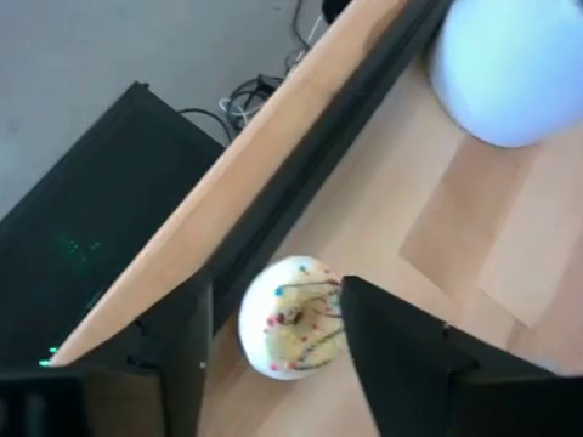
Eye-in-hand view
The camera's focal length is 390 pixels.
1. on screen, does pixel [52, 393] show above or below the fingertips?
Below
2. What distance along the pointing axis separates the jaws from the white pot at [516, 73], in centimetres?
10 cm
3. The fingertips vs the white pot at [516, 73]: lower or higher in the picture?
Lower
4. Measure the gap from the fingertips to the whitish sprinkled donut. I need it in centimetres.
4 cm
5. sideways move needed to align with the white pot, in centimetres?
Right: 12 cm
